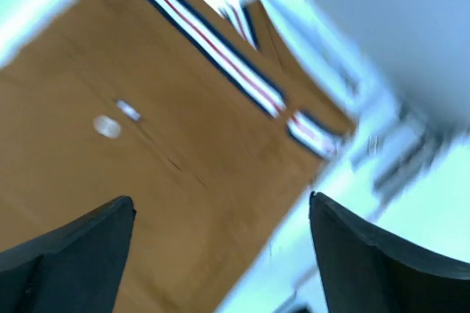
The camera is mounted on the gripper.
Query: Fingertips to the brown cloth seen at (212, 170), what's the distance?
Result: approx. 14.7cm
